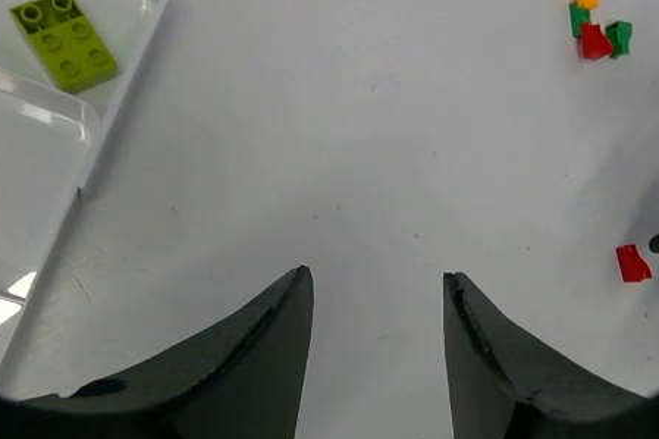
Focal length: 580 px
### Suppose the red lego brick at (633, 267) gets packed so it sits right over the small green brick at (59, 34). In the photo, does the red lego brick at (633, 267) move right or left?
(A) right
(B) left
B

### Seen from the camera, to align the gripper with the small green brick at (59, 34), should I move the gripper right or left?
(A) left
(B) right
A

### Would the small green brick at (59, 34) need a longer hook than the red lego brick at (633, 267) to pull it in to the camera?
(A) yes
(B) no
B

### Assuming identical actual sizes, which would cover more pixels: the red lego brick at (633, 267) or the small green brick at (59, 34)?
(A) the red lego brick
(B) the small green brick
B

